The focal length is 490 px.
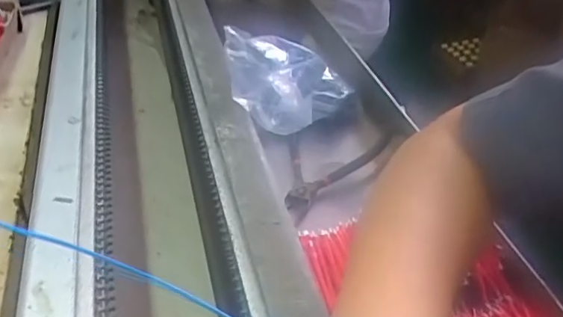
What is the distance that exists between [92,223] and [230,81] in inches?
8.08

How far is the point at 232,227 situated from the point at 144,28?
1.933ft

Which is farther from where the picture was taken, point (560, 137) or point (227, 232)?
point (227, 232)

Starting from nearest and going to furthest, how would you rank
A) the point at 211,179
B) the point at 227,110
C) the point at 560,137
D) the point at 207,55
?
the point at 560,137 → the point at 211,179 → the point at 227,110 → the point at 207,55

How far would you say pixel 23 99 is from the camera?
555mm

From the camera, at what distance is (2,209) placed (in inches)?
17.23

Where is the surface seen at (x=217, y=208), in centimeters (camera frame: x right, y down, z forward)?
(-5.4, 4.2, 41.7)

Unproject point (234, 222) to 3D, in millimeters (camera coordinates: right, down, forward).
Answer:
(-38, 51, 388)

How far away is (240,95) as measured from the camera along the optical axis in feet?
1.693

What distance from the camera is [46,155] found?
0.458 meters

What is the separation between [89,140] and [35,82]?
0.165m

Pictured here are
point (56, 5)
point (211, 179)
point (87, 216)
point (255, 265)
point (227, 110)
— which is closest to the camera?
point (255, 265)

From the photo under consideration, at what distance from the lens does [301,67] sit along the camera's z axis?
60.1cm

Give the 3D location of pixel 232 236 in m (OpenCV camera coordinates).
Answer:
(-0.038, 0.061, 0.381)

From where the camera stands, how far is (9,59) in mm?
604

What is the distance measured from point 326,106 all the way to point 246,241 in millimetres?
227

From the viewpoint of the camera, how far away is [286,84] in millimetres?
544

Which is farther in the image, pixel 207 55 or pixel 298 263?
pixel 207 55

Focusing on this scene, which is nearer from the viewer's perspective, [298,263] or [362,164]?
[298,263]

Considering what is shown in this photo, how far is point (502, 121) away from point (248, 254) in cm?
19.6

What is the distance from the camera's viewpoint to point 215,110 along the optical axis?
494mm

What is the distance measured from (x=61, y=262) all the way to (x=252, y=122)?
0.223 meters

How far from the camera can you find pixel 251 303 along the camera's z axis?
0.339 metres
